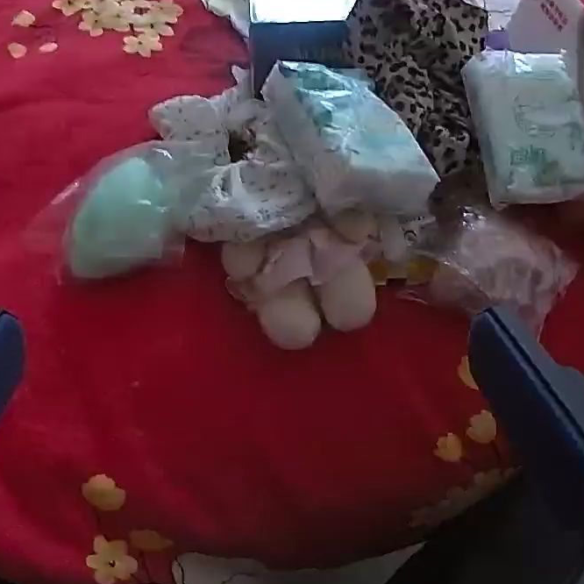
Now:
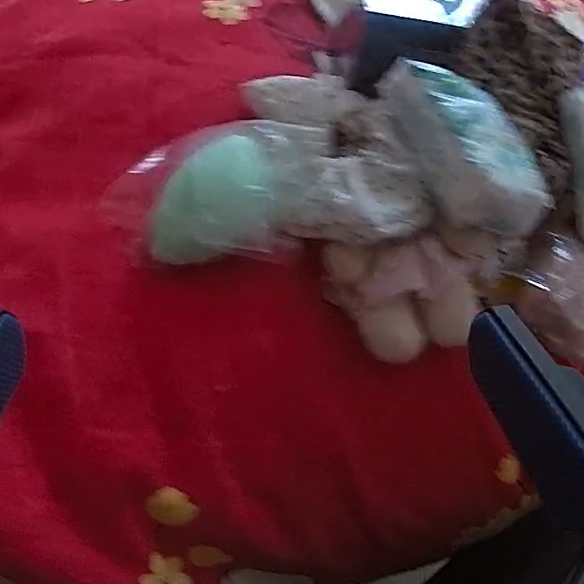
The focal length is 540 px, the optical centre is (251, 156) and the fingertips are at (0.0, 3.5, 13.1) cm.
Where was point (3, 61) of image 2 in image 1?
out of view
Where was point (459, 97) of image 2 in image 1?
[327, 90]
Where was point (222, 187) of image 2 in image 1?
[119, 206]
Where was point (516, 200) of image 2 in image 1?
[386, 179]
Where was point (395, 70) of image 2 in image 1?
[272, 74]
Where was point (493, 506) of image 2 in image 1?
[441, 486]
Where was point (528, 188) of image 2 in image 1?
[403, 166]
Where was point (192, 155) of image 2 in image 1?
[97, 182]
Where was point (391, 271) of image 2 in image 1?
[277, 263]
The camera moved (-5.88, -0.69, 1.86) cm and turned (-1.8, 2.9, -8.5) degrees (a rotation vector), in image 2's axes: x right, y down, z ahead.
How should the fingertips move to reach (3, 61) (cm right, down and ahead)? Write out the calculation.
In image 1: out of view, so can't triangulate
Depth by eye ≈ 24.8 cm
Right of the camera ≈ -12.4 cm
Down from the camera ≈ -4.8 cm
Offset = (right, down, depth) − fingertips = (-12.4, -4.8, 24.8) − (0.0, 3.5, 13.1) = (-12.4, -8.3, 11.7) cm
Between the fingers? no
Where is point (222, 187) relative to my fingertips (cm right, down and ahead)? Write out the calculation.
In image 1: (119, 206)
Lens distortion: small
Without the rotation = (119, 206) rotated by (1.8, -2.9, 8.5) degrees = (85, 167)
Shift in x = 85 − 222 = -137 px
Pixels from centre = 85 − 251 = -166 px
Depth = (focal length × move right − pixels from centre × move ahead) ÷ shift = (540 × (-5.88) − (-166) × 1.86) ÷ (-137) = (-3175.2 − (-308.76)) ÷ (-137) = -2866.44 ÷ (-137) = 20.9 cm
Right of the camera = (x − centre x) × depth ÷ focal length = (222 − 251) × 20.9 ÷ 540 = -1.1 cm
Down from the camera = (y − centre y) × depth ÷ focal length = (187 − 156) × 20.9 ÷ 540 = 1.2 cm
Offset = (right, down, depth) − fingertips = (-1.1, 1.2, 20.9) − (0.0, 3.5, 13.1) = (-1.1, -2.3, 7.8) cm
Between the fingers? no
